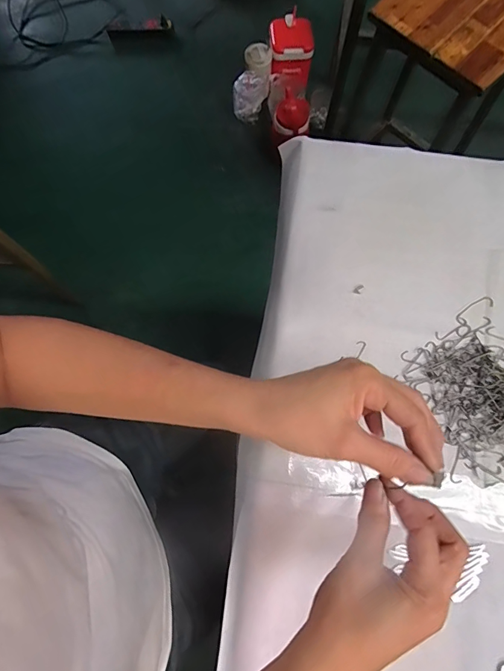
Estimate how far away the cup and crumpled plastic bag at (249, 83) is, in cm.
140.1
